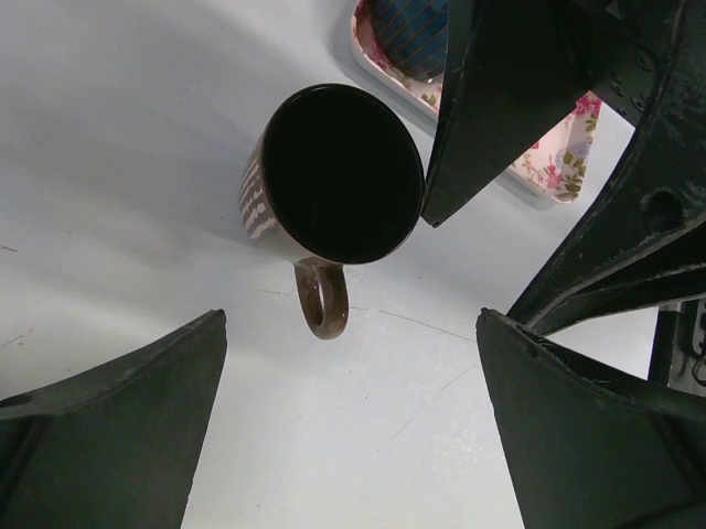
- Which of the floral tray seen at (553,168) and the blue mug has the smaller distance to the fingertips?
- The blue mug.
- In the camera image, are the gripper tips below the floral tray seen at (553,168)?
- Yes.
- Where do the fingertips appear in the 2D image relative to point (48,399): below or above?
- Above.
